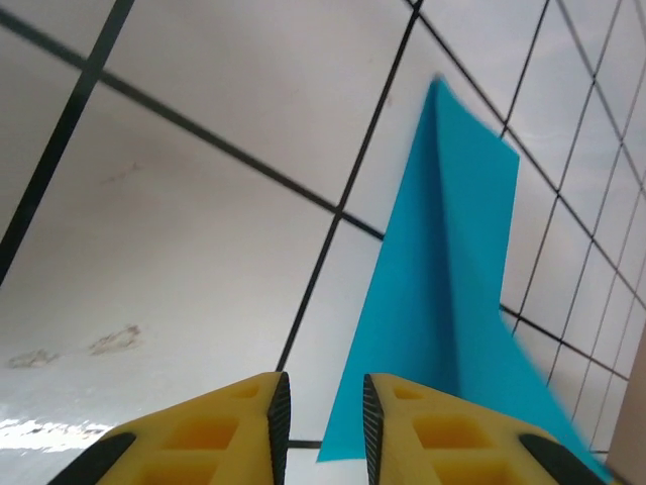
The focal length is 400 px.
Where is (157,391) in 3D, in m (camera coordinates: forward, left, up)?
(0.132, 0.054, -0.049)

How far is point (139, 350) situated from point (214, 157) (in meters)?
0.067

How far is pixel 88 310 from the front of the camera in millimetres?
115

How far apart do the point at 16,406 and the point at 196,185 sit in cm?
7.9

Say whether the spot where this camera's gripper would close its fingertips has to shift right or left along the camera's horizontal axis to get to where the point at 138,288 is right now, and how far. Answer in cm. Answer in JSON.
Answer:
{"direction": "left", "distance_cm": 5.8}

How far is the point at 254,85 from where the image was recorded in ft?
0.450

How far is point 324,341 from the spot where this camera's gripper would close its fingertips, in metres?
0.082

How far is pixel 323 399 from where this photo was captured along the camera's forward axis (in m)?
0.181

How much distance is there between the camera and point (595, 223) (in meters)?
0.368

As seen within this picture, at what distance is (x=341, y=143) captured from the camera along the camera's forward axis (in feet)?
0.541

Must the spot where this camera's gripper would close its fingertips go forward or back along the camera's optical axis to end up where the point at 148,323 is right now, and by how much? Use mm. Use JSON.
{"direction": "forward", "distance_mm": 33}

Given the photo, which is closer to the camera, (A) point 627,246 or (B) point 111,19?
(B) point 111,19

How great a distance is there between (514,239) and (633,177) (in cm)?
25.6

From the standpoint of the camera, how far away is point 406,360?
21.5cm

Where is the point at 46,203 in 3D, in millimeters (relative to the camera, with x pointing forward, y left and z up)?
(105, 73, 11)

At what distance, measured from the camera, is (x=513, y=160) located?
255 mm

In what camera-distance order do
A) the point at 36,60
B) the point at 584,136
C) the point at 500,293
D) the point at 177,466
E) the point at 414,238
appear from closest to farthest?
the point at 177,466
the point at 36,60
the point at 414,238
the point at 500,293
the point at 584,136

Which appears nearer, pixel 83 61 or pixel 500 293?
pixel 83 61

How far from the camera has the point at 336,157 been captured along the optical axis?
164 mm

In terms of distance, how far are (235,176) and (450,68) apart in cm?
13.2

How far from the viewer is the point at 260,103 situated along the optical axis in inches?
5.50

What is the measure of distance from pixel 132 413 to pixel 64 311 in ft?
0.134

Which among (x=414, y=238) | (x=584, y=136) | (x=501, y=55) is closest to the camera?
(x=414, y=238)

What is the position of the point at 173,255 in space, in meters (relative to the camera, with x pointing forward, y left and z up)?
(0.128, 0.048, -0.003)

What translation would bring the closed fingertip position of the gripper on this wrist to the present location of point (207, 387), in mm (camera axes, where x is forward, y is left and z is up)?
(49, 42, -17)

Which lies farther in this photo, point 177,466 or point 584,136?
point 584,136
